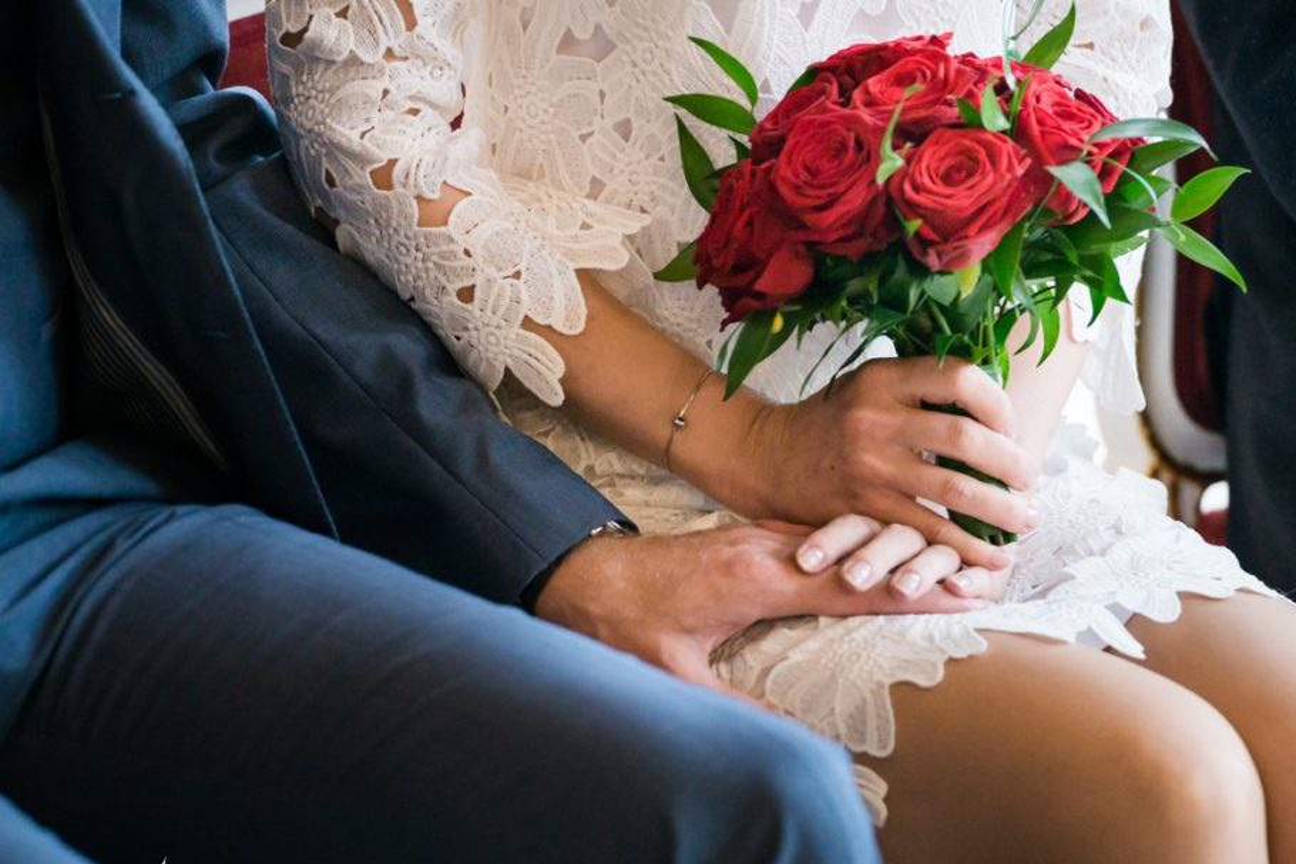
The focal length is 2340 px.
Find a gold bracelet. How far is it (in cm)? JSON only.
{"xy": [682, 420], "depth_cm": 99.4}
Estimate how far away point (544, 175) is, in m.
1.028
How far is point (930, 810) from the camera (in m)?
0.883
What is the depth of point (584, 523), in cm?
95.1
